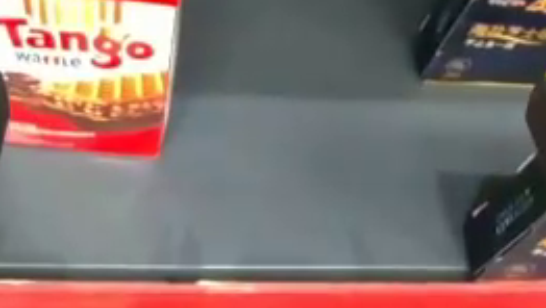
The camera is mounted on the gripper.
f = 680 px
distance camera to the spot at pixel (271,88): 49.1cm.
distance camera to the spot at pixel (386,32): 54.9cm.
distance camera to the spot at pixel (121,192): 41.8cm.
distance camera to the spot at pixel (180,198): 42.5cm.
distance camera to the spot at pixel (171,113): 46.0cm.
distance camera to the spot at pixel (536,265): 41.5cm.
